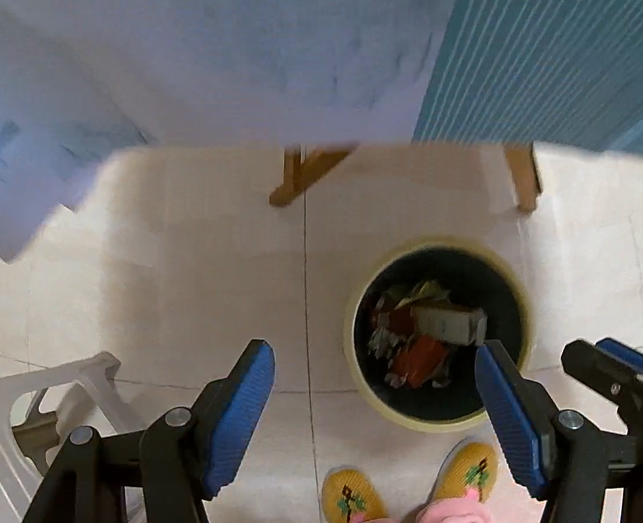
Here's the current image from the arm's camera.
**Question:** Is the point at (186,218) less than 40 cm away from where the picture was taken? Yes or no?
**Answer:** No.

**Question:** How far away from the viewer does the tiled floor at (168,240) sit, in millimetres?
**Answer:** 698

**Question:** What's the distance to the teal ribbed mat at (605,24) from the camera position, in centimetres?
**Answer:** 7.0

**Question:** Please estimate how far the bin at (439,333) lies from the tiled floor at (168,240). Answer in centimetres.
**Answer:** 55.0

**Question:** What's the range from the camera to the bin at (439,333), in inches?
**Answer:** 20.6

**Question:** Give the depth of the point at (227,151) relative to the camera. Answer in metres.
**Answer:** 0.723

